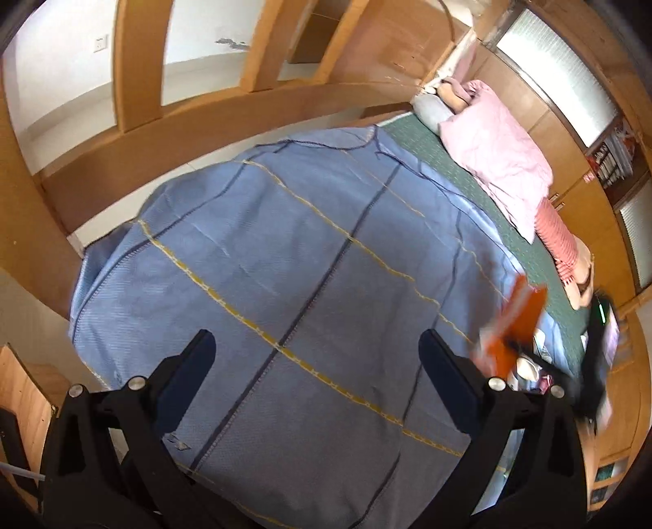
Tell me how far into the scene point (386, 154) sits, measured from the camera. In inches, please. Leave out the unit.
17.3

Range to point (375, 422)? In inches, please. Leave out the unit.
7.9

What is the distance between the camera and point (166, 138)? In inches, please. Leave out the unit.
6.9

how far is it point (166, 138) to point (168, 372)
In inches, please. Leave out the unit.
7.9

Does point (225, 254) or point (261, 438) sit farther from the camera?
point (225, 254)

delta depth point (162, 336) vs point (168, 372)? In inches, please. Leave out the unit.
3.9

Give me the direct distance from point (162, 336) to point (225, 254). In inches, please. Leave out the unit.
3.8

